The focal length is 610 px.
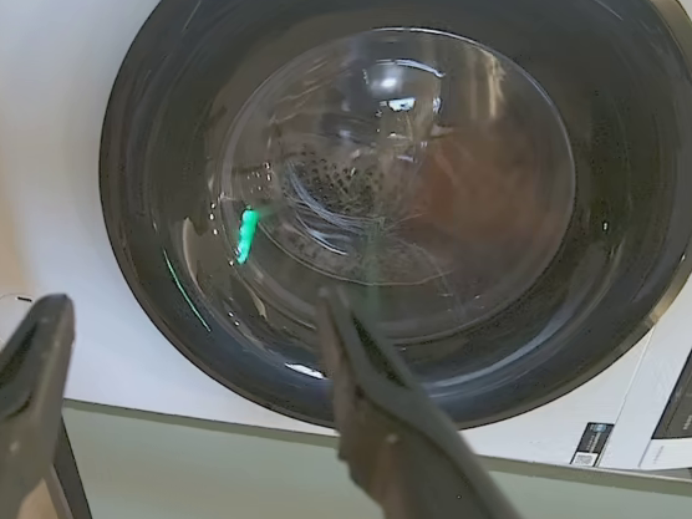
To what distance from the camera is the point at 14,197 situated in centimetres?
56.7

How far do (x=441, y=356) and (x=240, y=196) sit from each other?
240 mm

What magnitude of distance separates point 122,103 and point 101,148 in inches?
1.92

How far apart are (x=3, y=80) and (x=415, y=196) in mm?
385

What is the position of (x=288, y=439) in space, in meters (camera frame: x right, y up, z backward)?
(-0.071, -0.218, -0.748)

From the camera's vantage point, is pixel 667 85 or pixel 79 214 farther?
pixel 79 214

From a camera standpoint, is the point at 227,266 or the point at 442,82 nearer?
the point at 442,82

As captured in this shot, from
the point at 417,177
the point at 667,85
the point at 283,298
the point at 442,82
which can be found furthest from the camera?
the point at 283,298

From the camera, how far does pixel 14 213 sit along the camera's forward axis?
577mm

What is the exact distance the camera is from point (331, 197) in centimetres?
56.1

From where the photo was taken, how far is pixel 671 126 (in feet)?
1.485

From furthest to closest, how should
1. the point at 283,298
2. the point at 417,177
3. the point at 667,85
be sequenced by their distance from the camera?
the point at 283,298
the point at 417,177
the point at 667,85

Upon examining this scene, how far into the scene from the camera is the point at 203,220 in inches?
21.50

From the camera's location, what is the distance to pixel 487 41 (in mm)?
456

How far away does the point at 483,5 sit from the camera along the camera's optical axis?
432mm

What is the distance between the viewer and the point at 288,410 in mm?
625

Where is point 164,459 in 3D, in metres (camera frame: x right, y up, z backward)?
(-0.241, -0.270, -0.798)

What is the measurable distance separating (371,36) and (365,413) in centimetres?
43.2

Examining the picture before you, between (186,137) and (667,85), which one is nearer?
(667,85)

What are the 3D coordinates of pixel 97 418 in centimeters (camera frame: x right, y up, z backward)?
(-32.3, -21.2, -76.4)

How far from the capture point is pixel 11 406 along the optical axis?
76mm

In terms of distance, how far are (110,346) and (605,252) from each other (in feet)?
1.630

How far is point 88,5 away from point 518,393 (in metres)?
0.504
